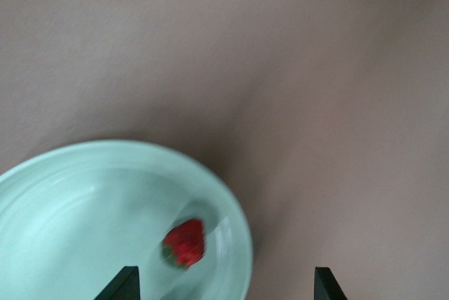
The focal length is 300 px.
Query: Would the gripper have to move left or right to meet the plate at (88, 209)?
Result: left
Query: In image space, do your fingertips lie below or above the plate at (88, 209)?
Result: Below
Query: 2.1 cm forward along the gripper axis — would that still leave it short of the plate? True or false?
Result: True
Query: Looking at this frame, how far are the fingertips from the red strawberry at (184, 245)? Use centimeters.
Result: 6
